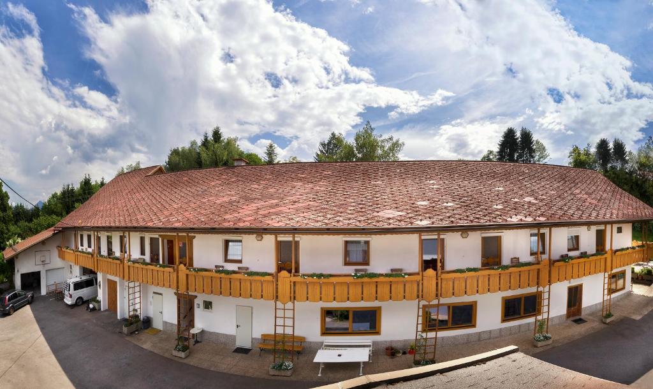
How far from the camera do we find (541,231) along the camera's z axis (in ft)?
50.6

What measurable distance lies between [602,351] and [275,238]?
15709mm

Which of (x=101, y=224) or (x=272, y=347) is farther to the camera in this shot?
(x=101, y=224)

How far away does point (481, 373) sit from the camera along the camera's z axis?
681 cm

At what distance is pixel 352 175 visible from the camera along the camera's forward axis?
61.2ft

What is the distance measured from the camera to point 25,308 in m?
21.9

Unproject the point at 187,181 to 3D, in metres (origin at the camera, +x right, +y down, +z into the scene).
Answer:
(-10.15, -0.96, 21.77)

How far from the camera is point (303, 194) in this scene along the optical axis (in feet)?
52.5

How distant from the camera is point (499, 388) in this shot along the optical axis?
6.22 metres

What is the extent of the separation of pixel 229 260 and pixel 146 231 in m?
4.13

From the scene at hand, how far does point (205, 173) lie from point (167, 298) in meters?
9.72

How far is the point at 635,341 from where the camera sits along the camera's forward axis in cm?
1462

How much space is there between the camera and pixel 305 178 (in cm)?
1858

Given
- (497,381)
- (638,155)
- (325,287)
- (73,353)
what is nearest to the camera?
(497,381)

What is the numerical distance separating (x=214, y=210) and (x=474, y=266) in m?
13.0

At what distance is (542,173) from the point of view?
2052 cm

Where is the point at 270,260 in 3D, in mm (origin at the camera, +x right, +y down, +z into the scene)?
(-2623, 3068, 13820)

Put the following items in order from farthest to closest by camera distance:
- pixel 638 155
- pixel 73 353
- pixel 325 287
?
1. pixel 638 155
2. pixel 73 353
3. pixel 325 287

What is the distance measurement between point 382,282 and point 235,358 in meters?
7.56

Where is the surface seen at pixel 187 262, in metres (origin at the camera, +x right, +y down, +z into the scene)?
(-6.45, 3.14, 13.77)

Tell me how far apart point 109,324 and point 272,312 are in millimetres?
11819

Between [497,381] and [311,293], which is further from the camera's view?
[311,293]

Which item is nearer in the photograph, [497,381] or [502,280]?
[497,381]
